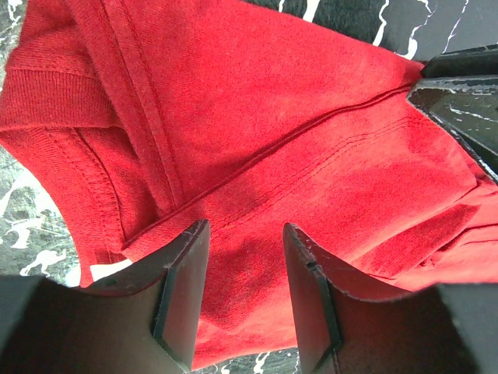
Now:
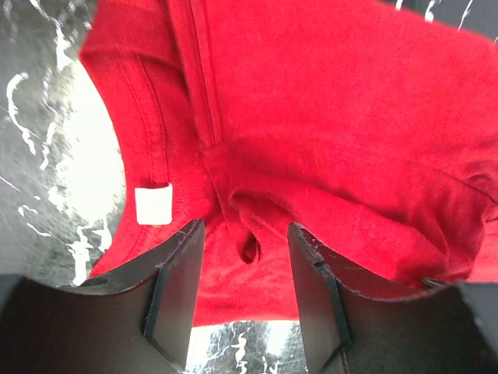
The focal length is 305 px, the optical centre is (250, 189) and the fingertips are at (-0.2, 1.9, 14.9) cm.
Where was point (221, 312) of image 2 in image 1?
[201, 356]
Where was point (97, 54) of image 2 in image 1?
[17, 131]
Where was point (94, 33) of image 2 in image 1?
[8, 109]
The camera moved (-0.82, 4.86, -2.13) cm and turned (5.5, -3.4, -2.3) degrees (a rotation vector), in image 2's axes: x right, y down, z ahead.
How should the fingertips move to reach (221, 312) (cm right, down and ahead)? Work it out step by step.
Same point in image 1: (201, 356)
Lens distortion: small
Without the rotation = (201, 356) rotated by (-5.5, 3.4, 2.3) degrees = (209, 393)
Parallax in y = 393 - 312 = 81 px
Pixels from centre = 393 - 189 = 204 px
Depth = (focal length * move down - pixels from centre * move ahead) / parallax = (305 * 4.86 - 204 * (-2.13)) / 81 = (1482.3 - (-434.52)) / 81 = 1916.82 / 81 = 23.7 cm
Right of the camera = (x - centre x) * depth / focal length = (221 - 250) * 23.7 / 305 = -2.3 cm
Down from the camera = (y - centre y) * depth / focal length = (312 - 189) * 23.7 / 305 = 9.6 cm
Offset = (right, down, depth) - fingertips = (-2.3, 9.6, 23.7) - (-0.2, 1.9, 14.9) = (-2.1, 7.7, 8.8) cm
Is that point where the fingertips would close? no
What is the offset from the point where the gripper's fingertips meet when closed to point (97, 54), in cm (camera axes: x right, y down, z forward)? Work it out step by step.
Same point in image 1: (17, 131)
Lens distortion: small
Without the rotation = (17, 131) rotated by (-5.5, 3.4, 2.3) degrees = (49, 154)
Parallax in y = 154 - 54 = 100 px
Pixels from centre = 154 - 189 = -35 px
Depth = (focal length * move down - pixels from centre * move ahead) / parallax = (305 * 4.86 - (-35) * (-2.13)) / 100 = (1482.3 - 74.55) / 100 = 1407.75 / 100 = 14.1 cm
Right of the camera = (x - centre x) * depth / focal length = (97 - 250) * 14.1 / 305 = -7.1 cm
Down from the camera = (y - centre y) * depth / focal length = (54 - 189) * 14.1 / 305 = -6.2 cm
Offset = (right, down, depth) - fingertips = (-7.1, -6.2, 14.1) - (-0.2, 1.9, 14.9) = (-6.9, -8.1, -0.8) cm
Is that point where the fingertips would close? no
